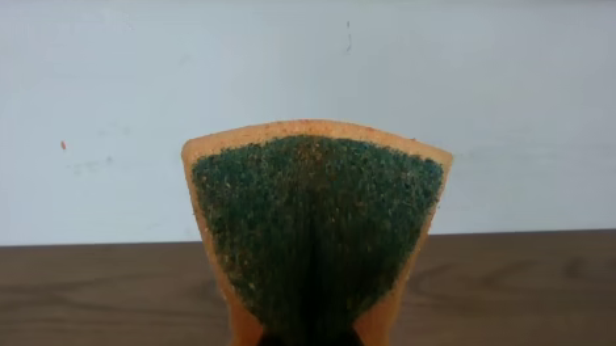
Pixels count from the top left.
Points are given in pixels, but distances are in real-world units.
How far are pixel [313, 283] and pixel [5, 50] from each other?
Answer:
~542 mm
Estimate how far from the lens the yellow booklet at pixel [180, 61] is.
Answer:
I'd need a view that shows the yellow booklet, and this one doesn't.
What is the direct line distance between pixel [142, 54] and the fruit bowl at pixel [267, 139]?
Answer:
No fruit bowl in view, so I can't say.
